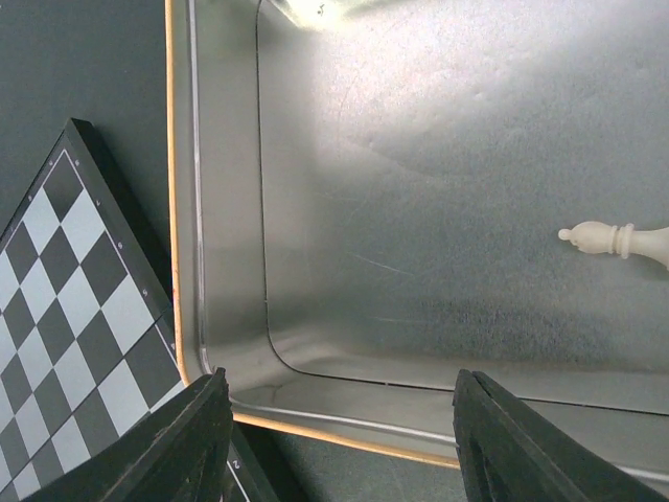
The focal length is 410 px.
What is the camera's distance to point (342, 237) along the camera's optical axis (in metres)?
0.17

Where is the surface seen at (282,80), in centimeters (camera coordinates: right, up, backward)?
(-2.2, 7.8, -18.5)

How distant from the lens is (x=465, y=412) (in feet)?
0.28

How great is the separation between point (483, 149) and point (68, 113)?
267 millimetres

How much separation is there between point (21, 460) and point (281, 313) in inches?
9.19

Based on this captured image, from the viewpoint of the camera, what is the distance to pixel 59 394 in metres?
0.25

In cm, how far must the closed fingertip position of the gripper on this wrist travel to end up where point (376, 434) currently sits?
2.8

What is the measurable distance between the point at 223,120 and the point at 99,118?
0.14 metres

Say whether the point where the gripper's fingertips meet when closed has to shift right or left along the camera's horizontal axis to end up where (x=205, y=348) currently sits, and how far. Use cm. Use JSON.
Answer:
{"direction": "left", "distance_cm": 4.9}

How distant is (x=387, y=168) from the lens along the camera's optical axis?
16.1 centimetres

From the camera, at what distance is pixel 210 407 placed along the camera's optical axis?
0.08 m

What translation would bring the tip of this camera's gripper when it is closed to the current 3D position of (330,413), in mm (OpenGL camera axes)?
(-3, -18, -34)

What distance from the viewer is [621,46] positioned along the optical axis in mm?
124

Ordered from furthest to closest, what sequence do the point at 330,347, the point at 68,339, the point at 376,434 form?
the point at 68,339
the point at 330,347
the point at 376,434

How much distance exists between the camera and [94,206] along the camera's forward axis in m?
0.23

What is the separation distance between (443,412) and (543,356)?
0.04 meters

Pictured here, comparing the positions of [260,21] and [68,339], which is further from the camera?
[68,339]

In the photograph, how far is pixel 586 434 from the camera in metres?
0.12

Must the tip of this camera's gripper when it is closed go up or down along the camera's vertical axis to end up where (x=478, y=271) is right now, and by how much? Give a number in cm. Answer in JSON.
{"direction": "up", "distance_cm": 2.6}

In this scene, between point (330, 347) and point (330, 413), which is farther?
point (330, 347)

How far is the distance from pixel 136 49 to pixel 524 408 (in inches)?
10.43

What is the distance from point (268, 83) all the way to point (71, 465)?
24.9cm

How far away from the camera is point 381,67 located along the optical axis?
162 millimetres

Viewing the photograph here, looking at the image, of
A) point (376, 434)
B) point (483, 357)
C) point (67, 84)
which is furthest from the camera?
point (67, 84)

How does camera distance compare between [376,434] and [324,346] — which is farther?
[324,346]

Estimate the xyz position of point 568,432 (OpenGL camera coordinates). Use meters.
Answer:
(0.070, -0.053, -0.119)

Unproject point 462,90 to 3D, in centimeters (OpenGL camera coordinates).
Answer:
(4.8, 5.9, -14.7)
